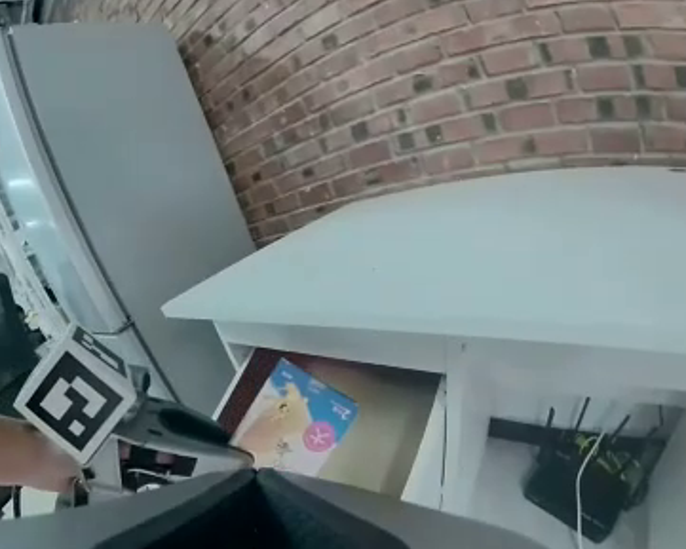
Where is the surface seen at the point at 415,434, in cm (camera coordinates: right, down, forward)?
(10.0, 19.4, 33.5)

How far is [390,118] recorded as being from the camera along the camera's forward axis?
2.259ft

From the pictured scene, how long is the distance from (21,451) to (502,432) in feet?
3.484

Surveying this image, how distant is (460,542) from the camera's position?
0.165 feet

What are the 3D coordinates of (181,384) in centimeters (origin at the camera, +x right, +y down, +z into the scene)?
(-42.0, 28.6, 63.8)

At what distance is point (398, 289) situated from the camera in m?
0.200

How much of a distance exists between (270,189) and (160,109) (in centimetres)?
40.8

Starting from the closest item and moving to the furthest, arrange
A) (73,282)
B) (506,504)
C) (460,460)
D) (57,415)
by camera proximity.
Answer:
(57,415), (460,460), (73,282), (506,504)

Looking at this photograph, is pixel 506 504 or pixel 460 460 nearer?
pixel 460 460

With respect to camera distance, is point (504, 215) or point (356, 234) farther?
point (356, 234)

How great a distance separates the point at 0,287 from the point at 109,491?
2.674 ft

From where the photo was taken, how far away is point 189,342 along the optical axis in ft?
2.231

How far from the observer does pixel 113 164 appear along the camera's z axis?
0.547 m

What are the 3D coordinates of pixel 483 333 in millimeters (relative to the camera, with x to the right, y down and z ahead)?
(70, 26, 142)

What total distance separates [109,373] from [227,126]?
0.954 m

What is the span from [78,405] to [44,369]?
34 mm

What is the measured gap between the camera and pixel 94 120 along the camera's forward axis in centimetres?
50.7

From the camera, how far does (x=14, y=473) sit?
8.6cm

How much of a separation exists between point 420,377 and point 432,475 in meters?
0.150

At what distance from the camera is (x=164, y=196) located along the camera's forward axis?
66.8 cm

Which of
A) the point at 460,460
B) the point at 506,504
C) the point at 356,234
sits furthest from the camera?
the point at 506,504

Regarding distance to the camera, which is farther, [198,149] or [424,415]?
[198,149]

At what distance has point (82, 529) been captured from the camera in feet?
0.097
